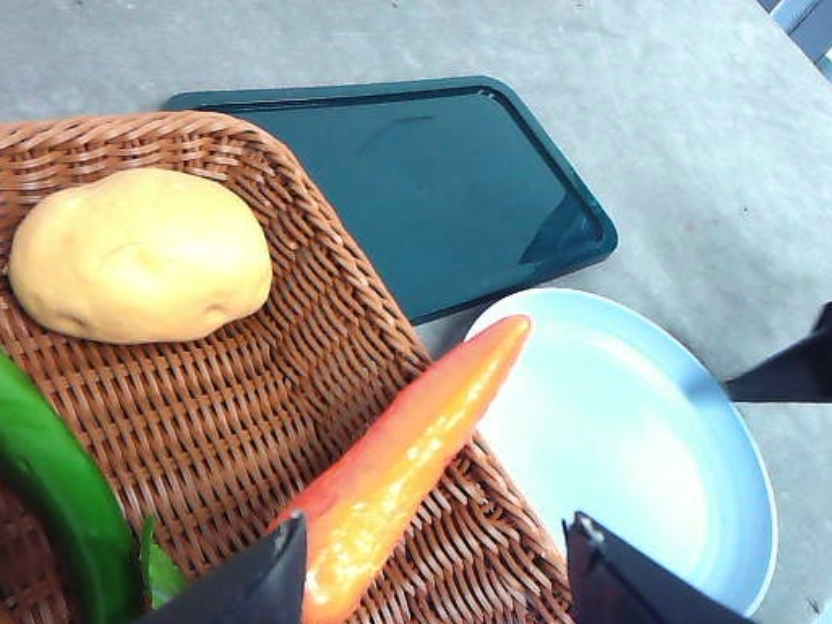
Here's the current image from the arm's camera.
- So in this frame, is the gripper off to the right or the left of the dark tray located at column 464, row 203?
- left
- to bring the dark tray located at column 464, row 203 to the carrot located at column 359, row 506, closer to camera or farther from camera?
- closer
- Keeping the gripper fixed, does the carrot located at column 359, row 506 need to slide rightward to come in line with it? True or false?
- true
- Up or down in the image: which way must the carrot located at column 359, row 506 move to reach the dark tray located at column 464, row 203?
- up
